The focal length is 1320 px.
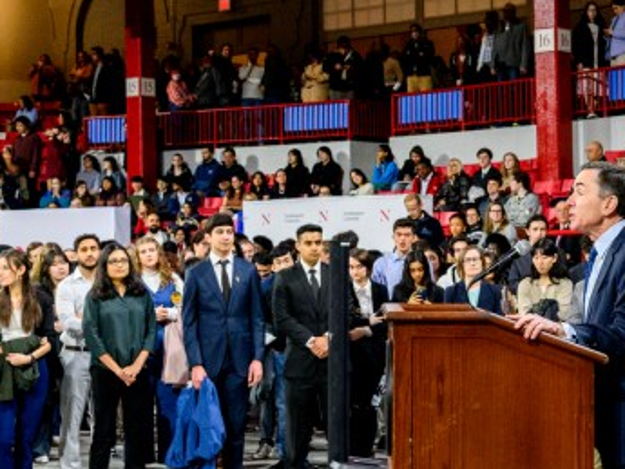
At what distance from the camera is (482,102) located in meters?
16.6

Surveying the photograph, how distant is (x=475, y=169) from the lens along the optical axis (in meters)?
15.0

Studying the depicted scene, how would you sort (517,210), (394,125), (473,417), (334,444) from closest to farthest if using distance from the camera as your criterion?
(473,417), (334,444), (517,210), (394,125)

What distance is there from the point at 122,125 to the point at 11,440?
1267 cm

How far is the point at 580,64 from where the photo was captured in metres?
16.8

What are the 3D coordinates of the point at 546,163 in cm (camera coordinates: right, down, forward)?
(266, -81, 1547)

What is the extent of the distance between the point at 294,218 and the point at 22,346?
5.61 meters

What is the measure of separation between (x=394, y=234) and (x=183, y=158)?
8.75 meters

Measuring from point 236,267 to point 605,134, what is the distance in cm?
878

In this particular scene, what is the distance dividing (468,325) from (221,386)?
411cm

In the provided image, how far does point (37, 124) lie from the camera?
1960cm

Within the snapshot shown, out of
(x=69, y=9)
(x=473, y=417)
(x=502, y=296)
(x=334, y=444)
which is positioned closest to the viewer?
(x=473, y=417)

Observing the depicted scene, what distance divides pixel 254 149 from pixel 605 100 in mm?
4957

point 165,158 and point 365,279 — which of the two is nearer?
point 365,279

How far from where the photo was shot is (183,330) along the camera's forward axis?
7.36 metres

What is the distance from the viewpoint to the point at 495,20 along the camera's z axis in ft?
56.1

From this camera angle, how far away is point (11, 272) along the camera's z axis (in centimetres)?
704

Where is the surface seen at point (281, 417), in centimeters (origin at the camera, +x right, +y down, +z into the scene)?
(-20, 116, 838)

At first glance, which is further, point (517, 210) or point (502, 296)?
point (517, 210)

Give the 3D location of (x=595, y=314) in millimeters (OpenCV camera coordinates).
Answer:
(798, 228, 3847)

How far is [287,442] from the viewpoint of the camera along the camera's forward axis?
24.2 feet

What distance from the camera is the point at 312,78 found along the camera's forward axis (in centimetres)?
1823
